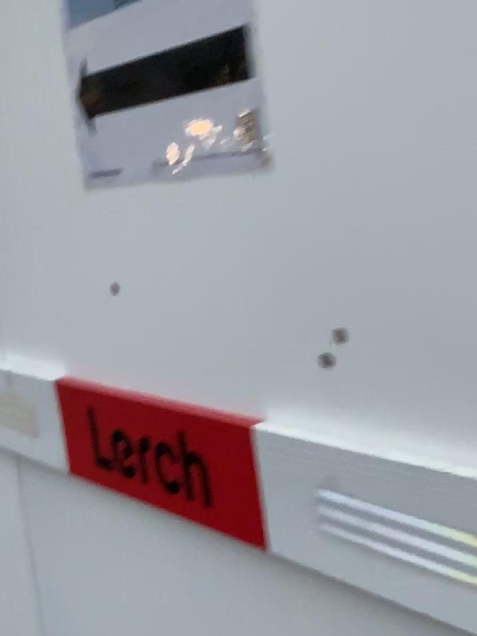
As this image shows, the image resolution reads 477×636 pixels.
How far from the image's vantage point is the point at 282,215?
1075 mm

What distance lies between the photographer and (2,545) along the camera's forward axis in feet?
6.62

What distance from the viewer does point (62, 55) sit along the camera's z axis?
139 centimetres

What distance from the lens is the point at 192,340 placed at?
1.27 metres

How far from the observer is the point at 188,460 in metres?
1.32

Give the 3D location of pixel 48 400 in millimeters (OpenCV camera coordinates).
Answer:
(-294, 127, 1644)

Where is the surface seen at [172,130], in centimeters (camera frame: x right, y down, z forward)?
(-8, -22, 123)

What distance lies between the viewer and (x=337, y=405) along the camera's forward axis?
42.1 inches

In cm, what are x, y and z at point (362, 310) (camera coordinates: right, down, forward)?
(12, -1, 100)

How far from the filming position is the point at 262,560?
122cm

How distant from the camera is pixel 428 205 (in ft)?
3.00

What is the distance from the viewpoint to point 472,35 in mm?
838
